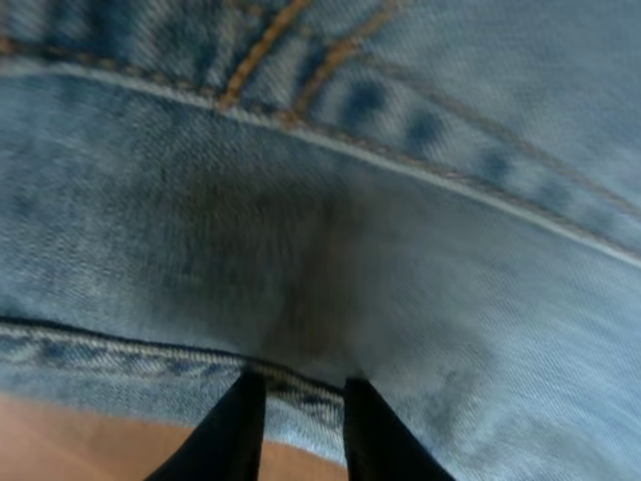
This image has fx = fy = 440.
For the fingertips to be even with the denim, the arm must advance 0.4in.
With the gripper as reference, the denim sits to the right.
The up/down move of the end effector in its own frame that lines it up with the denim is 1.7in up.
